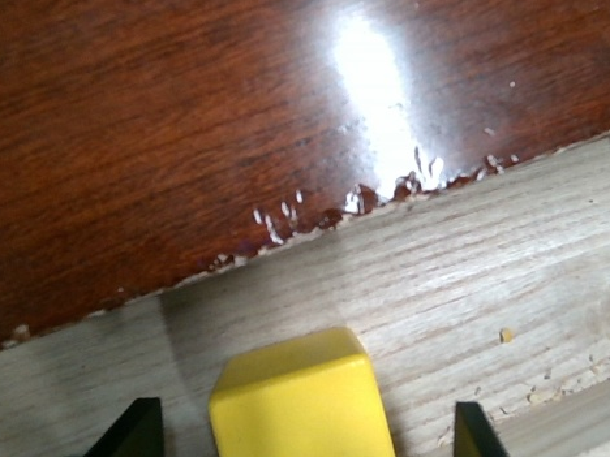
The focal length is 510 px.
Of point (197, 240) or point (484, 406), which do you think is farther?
point (484, 406)

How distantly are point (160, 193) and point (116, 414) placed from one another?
120 mm

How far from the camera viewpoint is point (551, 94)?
112mm

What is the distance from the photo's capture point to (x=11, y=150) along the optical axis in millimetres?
107

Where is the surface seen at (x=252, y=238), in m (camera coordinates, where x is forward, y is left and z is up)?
(0.108, 0.011, -0.002)

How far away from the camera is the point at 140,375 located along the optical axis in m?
0.19

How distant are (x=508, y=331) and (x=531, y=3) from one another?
13.1 cm

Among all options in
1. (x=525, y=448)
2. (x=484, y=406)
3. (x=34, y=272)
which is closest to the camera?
(x=34, y=272)

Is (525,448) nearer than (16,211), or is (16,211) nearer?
(16,211)

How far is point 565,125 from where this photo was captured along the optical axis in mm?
111

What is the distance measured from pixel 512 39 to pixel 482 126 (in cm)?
2.2

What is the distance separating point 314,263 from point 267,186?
90 mm

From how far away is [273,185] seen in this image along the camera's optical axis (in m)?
0.11

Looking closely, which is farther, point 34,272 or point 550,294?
point 550,294

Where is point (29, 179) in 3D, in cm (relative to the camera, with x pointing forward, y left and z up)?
(10.7, 5.6, 1.0)

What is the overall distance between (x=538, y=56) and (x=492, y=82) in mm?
13

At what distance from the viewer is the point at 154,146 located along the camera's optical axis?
10.8 cm

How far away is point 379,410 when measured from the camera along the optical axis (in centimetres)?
14.7

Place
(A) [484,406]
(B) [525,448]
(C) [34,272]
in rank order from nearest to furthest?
1. (C) [34,272]
2. (B) [525,448]
3. (A) [484,406]

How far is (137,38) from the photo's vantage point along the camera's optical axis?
0.358 feet

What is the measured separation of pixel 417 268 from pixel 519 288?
0.143 ft

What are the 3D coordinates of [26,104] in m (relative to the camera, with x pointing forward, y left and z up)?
(0.108, 0.057, 0.025)

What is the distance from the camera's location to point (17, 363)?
190mm
